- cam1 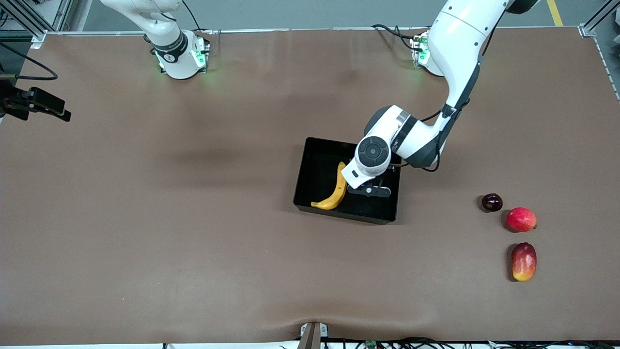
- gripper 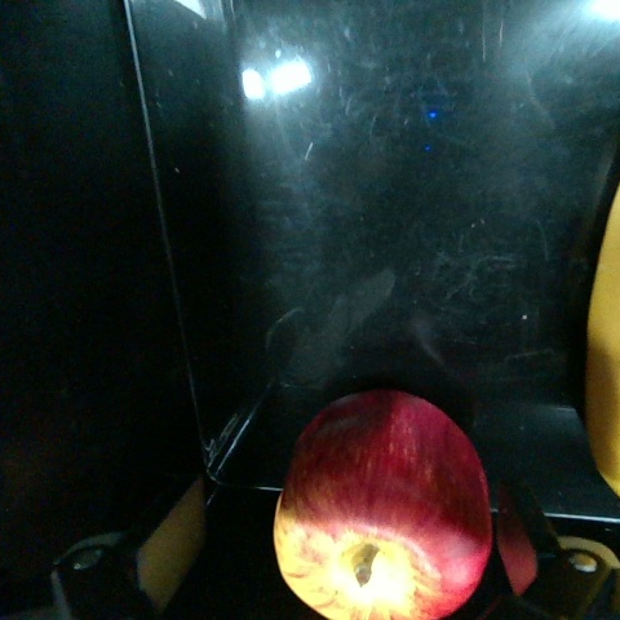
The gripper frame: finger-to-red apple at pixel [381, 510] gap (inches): 1.2
